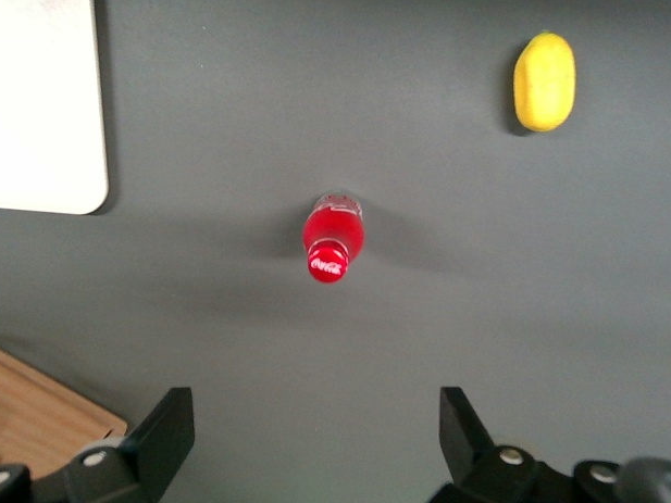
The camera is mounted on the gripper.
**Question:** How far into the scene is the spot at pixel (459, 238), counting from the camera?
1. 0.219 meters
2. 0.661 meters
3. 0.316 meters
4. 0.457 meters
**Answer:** 4

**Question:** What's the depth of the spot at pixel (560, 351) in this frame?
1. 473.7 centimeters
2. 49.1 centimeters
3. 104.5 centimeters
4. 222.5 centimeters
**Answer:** 2

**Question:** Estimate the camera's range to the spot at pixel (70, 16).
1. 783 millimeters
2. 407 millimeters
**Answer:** 2

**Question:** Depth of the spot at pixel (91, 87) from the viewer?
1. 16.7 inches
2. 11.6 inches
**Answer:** 1

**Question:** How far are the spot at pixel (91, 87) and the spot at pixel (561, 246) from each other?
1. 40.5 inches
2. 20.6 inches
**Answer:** 2

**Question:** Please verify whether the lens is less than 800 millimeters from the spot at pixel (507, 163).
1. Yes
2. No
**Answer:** 1

